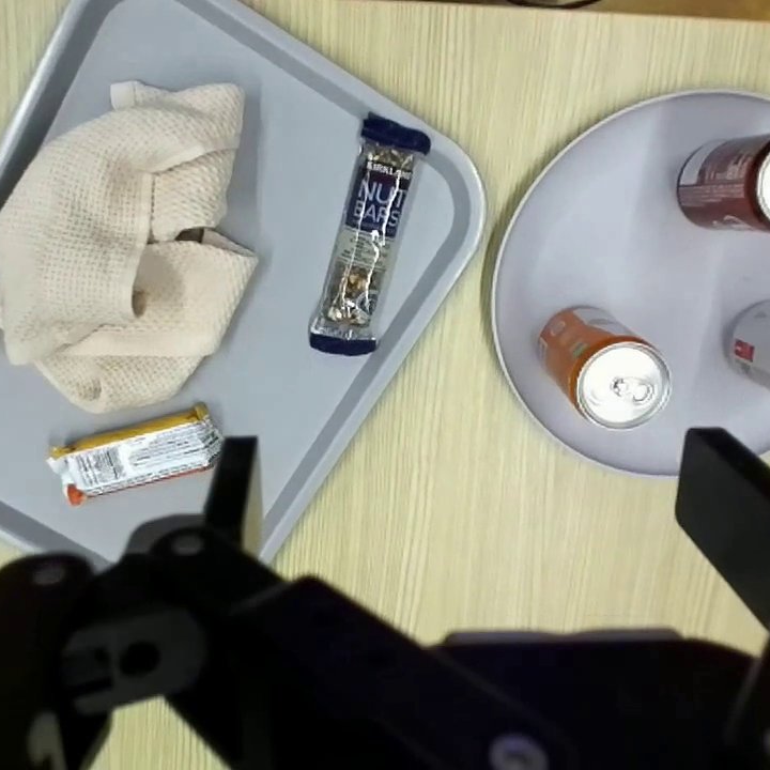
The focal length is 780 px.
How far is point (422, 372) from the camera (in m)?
0.56
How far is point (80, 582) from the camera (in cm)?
10.5
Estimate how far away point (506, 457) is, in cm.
57.6
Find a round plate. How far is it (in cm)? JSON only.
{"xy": [603, 247], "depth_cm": 53.2}
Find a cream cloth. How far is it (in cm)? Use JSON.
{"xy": [109, 301], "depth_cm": 48.7}
